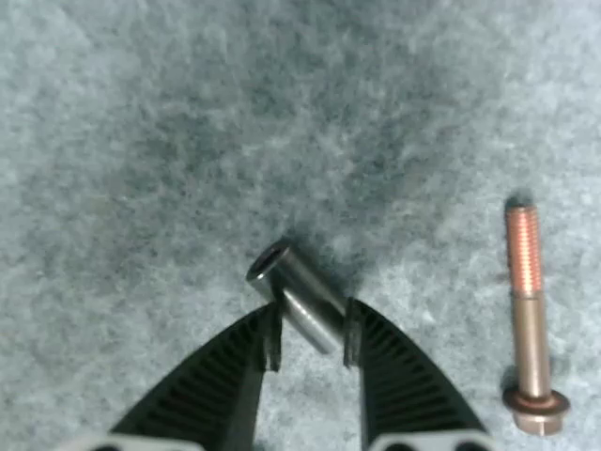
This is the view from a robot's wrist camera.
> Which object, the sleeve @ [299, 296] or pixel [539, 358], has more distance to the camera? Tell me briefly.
Pixel [539, 358].
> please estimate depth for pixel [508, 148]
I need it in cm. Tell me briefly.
Approximately 14.5 centimeters.
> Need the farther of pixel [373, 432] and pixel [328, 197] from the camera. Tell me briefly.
Pixel [328, 197], I'd say.
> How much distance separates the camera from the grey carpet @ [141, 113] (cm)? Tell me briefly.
About 14.2 centimeters.
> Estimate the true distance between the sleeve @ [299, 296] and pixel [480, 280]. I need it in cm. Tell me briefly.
Straight line: 7.1 centimeters.
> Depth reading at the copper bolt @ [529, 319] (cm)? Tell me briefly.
About 14.5 centimeters from the camera.
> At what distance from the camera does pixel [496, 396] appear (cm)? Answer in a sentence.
The depth is 16.3 centimeters.
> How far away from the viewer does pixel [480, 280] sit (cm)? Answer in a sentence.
It's 15.5 centimeters away.
